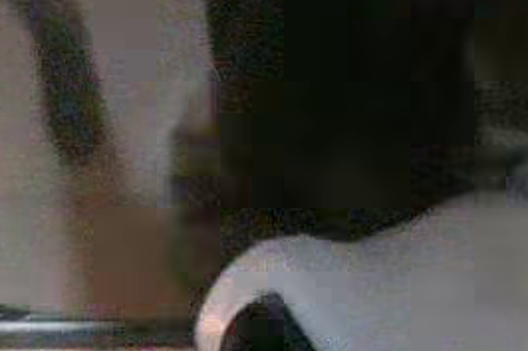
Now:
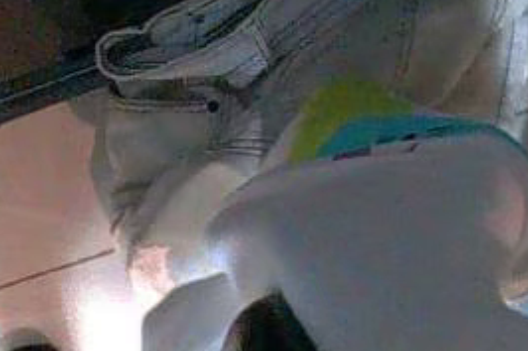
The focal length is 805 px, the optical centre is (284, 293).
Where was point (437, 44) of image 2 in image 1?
out of view
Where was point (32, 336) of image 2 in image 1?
out of view
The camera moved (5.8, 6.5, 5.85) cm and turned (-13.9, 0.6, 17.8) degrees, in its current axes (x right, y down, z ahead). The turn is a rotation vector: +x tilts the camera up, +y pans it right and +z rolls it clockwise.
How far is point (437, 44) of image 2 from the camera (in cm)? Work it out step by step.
Same point in image 1: out of view, so can't triangulate
Depth by eye: about 52.1 cm
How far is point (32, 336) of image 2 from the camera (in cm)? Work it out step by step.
Same point in image 1: out of view, so can't triangulate
Depth by eye: about 67.0 cm
